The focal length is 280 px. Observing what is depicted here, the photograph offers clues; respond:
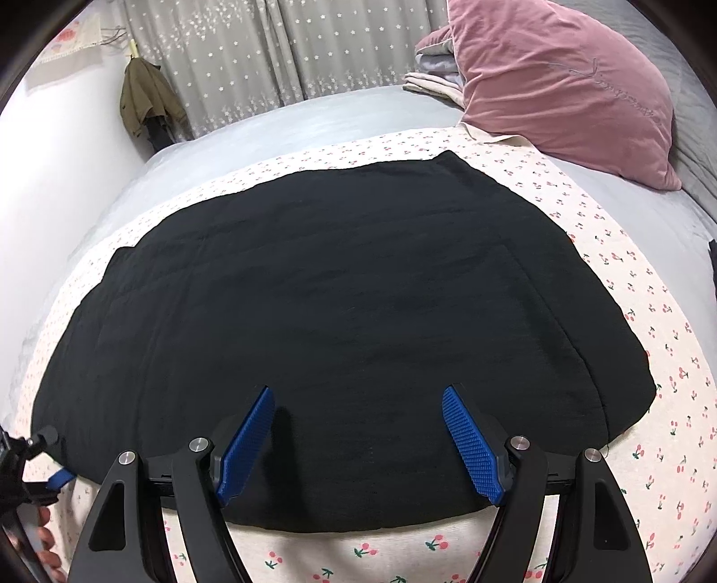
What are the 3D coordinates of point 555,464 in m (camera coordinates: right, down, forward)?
(0.063, 0.049, 0.062)

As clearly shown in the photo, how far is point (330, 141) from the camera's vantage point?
51.4cm

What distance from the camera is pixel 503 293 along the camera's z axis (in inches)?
6.46

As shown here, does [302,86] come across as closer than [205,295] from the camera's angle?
No

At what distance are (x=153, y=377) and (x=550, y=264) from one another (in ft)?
1.013

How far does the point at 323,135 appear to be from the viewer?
1.814 ft

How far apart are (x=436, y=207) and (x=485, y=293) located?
0.341 ft

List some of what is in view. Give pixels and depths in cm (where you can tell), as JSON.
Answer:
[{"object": "black garment", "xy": [341, 314], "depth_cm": 17.4}, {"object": "pale grey bedspread", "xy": [269, 130], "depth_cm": 71.4}, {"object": "olive jacket", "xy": [148, 103]}]

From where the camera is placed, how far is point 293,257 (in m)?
0.213

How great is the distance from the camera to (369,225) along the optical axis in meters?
0.224

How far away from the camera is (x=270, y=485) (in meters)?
0.116

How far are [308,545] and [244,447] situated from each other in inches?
3.20

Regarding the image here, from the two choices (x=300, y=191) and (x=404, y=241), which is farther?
(x=300, y=191)

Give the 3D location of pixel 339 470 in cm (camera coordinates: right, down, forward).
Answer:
(-0.9, 7.5, 11.7)

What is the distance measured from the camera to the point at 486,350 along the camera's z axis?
142 millimetres

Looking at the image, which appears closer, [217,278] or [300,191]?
[217,278]

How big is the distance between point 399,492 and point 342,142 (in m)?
0.584

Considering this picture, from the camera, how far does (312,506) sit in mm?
109
